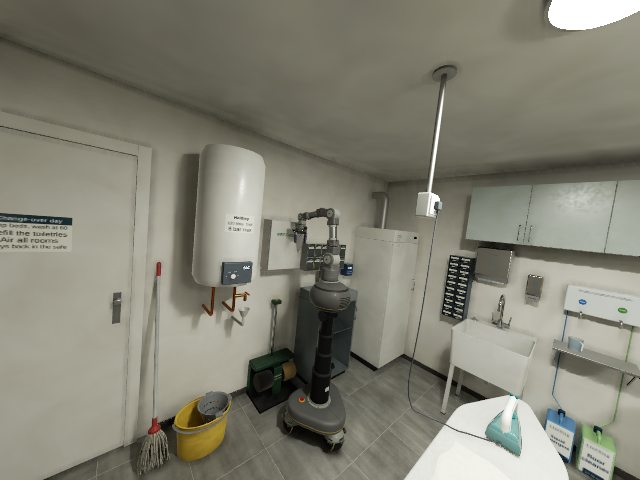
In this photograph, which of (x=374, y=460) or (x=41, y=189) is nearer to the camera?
(x=41, y=189)

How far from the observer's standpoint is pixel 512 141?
162.9 cm

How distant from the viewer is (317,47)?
3.124 feet

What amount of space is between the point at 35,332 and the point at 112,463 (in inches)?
39.68

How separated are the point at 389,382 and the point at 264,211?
235.8cm

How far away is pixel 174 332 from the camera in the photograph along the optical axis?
5.698 ft

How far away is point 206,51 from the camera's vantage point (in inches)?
41.11

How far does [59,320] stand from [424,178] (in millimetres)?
3565

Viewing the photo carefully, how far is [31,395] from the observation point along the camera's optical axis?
1.285 m

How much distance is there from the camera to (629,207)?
157.6cm

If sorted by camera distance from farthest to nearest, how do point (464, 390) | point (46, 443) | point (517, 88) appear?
point (464, 390) → point (46, 443) → point (517, 88)

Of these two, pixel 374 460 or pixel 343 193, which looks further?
pixel 343 193

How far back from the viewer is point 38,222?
1.227 metres

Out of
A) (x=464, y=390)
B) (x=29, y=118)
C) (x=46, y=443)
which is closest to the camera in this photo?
(x=29, y=118)

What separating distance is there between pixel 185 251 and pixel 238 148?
2.906 ft

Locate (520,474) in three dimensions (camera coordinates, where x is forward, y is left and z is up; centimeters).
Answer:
(82.0, -73.3, -85.7)

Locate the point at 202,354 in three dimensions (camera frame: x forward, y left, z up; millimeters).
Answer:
(1894, 993, -967)

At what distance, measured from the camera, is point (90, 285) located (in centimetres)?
139.0

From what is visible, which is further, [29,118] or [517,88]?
[29,118]

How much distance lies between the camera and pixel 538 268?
2.137 m

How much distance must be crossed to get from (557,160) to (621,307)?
1238 millimetres

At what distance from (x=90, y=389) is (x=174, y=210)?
1267mm

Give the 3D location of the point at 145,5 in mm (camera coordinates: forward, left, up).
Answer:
(839, 652, 877)
